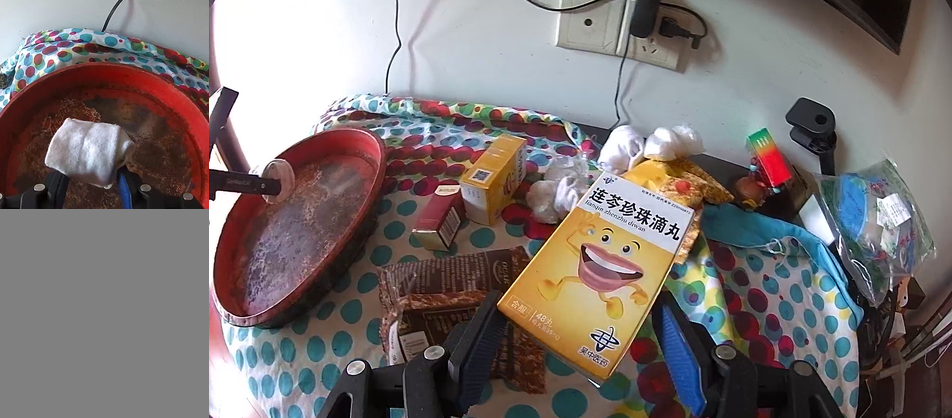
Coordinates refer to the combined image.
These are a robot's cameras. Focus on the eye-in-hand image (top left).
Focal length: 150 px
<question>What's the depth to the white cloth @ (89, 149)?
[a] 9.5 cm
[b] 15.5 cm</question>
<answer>[a]</answer>
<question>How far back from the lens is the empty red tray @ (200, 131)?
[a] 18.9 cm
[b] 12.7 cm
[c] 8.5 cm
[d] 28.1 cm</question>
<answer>[a]</answer>
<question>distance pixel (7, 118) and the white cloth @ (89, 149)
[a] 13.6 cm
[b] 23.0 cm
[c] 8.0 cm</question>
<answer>[a]</answer>
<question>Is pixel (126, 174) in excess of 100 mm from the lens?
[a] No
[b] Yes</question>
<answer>[a]</answer>
